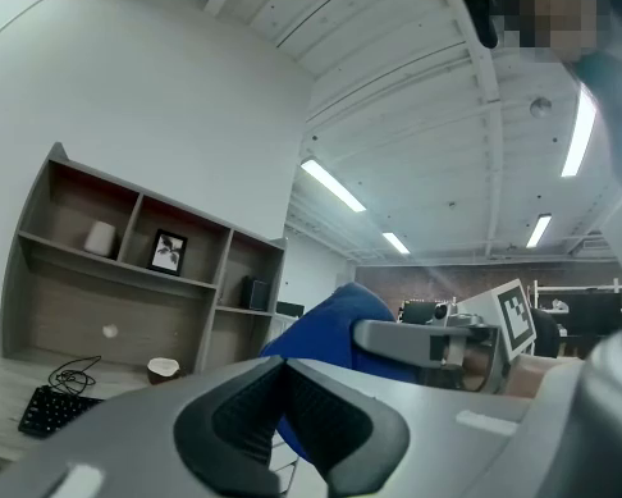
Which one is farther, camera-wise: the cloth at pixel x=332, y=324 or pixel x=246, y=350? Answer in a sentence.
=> Between pixel x=246, y=350 and the cloth at pixel x=332, y=324, the one that lies farther from the camera is pixel x=246, y=350.
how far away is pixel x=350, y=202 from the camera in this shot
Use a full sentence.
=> The distance between the camera and pixel x=350, y=202 comes out to 267.3 cm.
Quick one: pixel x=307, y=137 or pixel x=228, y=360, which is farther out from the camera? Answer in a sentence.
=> Of pixel x=228, y=360 and pixel x=307, y=137, the more remote from the camera is pixel x=307, y=137.
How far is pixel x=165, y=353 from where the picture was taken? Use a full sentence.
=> The distance between the camera and pixel x=165, y=353 comes out to 51.4 cm.
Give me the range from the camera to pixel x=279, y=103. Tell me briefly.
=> In camera coordinates, pixel x=279, y=103 has a depth of 111.8 cm.
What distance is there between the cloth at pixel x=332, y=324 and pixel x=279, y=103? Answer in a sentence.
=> Between the cloth at pixel x=332, y=324 and pixel x=279, y=103, the distance is 143.2 cm.
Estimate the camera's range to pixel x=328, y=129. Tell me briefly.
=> The depth of pixel x=328, y=129 is 209.5 cm.
